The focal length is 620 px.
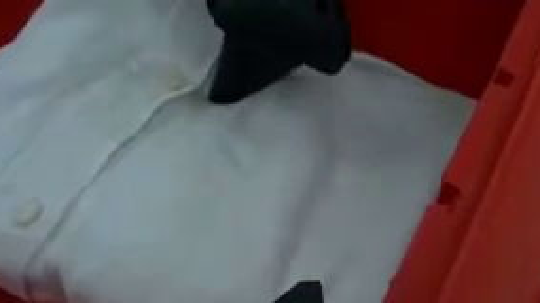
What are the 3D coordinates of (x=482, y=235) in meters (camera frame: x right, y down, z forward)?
(0.036, 0.014, 0.098)

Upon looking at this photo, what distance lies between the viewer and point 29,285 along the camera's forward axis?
0.645 ft

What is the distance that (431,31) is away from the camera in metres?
0.269

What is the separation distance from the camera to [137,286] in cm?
18.7

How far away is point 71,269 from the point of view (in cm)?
19.0

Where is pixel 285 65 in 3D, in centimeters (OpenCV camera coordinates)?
(0.7, -3.1, 23.0)

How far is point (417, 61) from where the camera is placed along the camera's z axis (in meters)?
0.261

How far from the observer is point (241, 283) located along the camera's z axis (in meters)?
0.185

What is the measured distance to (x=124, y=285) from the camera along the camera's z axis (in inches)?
7.40

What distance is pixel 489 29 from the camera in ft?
0.883

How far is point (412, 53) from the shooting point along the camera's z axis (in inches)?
10.35

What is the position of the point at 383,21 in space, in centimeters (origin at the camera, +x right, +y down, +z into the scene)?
(5.1, -5.8, 27.4)
